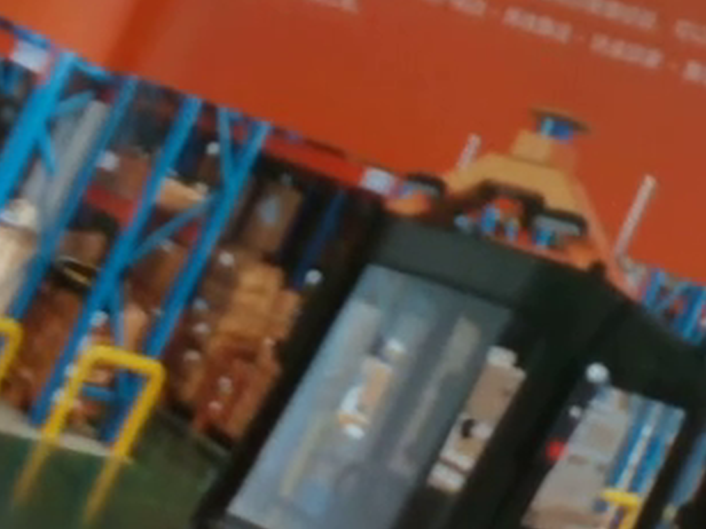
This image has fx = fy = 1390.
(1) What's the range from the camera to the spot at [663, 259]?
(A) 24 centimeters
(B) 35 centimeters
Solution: A
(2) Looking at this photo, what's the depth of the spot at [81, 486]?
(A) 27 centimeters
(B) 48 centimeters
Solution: A
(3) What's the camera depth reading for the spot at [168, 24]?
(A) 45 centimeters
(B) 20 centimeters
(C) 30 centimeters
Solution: C
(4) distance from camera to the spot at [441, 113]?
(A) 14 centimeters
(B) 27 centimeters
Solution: B
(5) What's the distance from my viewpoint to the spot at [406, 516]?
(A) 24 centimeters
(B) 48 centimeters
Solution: A
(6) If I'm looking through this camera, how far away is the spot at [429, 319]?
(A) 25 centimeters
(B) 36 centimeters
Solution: A
